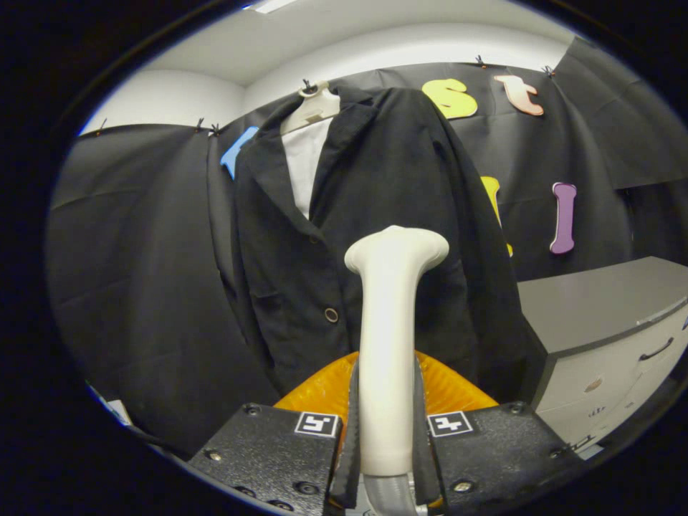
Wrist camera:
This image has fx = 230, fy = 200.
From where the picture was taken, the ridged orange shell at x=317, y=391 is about 91mm away.
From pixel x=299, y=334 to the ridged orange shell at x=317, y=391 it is 255mm.
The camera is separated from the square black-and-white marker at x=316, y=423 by 60mm.
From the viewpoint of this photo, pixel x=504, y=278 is 243mm away.
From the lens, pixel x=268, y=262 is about 345mm away.
